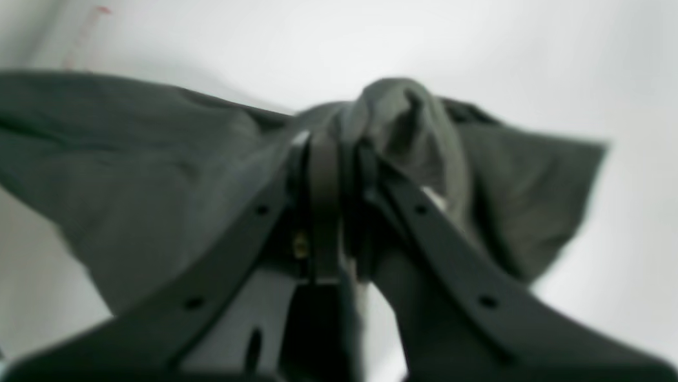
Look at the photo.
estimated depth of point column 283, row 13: 40 centimeters
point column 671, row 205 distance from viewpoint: 22 centimeters
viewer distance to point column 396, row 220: 8 centimeters
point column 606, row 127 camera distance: 25 centimeters
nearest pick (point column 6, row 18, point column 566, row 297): point column 566, row 297
